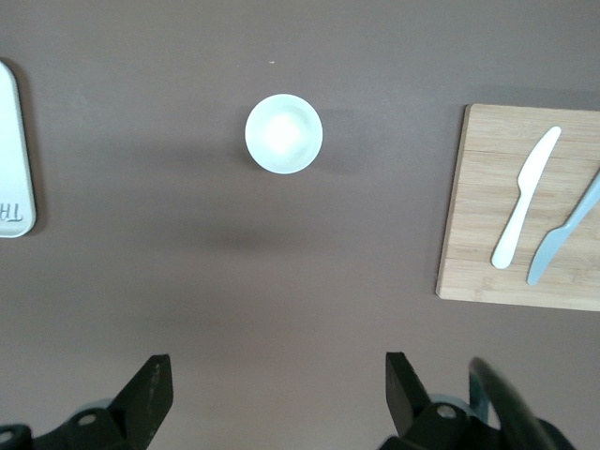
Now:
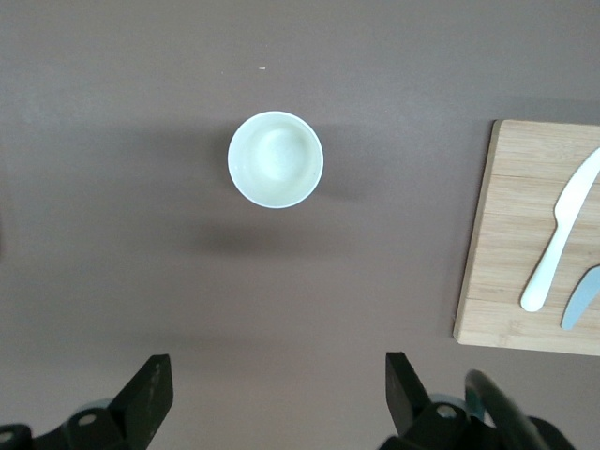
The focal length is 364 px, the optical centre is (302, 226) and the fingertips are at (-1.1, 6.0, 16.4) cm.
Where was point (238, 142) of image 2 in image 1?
[253, 121]
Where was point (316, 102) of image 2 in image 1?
[316, 90]
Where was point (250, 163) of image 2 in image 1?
[262, 140]
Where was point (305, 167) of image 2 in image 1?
[307, 142]
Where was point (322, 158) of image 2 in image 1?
[321, 136]
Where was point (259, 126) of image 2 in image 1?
[270, 108]
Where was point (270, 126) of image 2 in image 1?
[279, 108]
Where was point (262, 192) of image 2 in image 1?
[272, 163]
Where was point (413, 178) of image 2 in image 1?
[399, 154]
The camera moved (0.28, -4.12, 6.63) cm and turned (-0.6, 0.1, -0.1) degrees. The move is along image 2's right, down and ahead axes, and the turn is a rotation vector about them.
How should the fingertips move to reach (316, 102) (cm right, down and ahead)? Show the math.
Match in image 1: (316, 90)
Lens distortion: small
Corrected for the turn = (316, 90) rotated by (0.6, -0.1, 0.1) degrees = (316, 86)
Disparity in y = 86 - 102 = -16 px
Pixels from centre = 86 - 226 = -140 px
Depth = (focal length × move down - pixels from centre × move ahead) / disparity = (364 × (-4.12) - (-140) × 6.63) / (-16) = (-1499.68 - (-928.2)) / (-16) = -571.48 / (-16) = 35.7 cm
Right of the camera = (x - centre x) × depth / focal length = (316 - 302) × 35.7 / 364 = 1.4 cm
Down from the camera = (y - centre y) × depth / focal length = (102 - 226) × 35.7 / 364 = -12.2 cm
Offset = (right, down, depth) - fingertips = (1.4, -12.2, 35.7) - (-1.1, 6.0, 16.4) = (2.5, -18.2, 19.3) cm
If I closed now, would that point be between the fingertips? no
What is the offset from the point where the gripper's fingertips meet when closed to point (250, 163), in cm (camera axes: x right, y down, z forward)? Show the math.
Match in image 1: (262, 140)
Lens distortion: small
Corrected for the turn = (262, 140) rotated by (0.6, -0.1, 0.1) degrees = (261, 136)
Disparity in y = 136 - 163 = -27 px
Pixels from centre = 136 - 226 = -90 px
Depth = (focal length × move down - pixels from centre × move ahead) / disparity = (364 × (-4.12) - (-90) × 6.63) / (-27) = (-1499.68 - (-596.7)) / (-27) = -902.98 / (-27) = 33.4 cm
Right of the camera = (x - centre x) × depth / focal length = (250 - 302) × 33.4 / 364 = -4.8 cm
Down from the camera = (y - centre y) × depth / focal length = (163 - 226) × 33.4 / 364 = -5.8 cm
Offset = (right, down, depth) - fingertips = (-4.8, -5.8, 33.4) - (-1.1, 6.0, 16.4) = (-3.7, -11.8, 17.0) cm
If I closed now, would that point be between the fingertips? no
